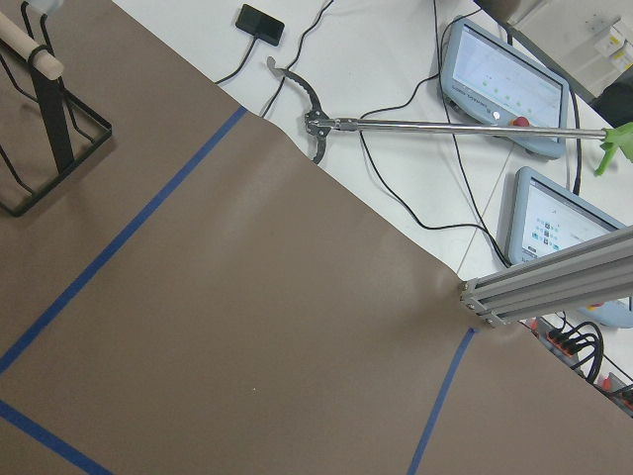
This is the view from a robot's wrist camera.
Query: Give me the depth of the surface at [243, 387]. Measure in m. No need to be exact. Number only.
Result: 0.47
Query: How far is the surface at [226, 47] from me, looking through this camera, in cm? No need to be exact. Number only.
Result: 72
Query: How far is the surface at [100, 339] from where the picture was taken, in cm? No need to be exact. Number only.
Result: 43
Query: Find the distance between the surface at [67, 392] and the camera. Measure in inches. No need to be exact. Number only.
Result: 16
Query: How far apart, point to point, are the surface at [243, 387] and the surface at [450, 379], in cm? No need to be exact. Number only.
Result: 26
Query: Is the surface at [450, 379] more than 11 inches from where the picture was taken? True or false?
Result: True
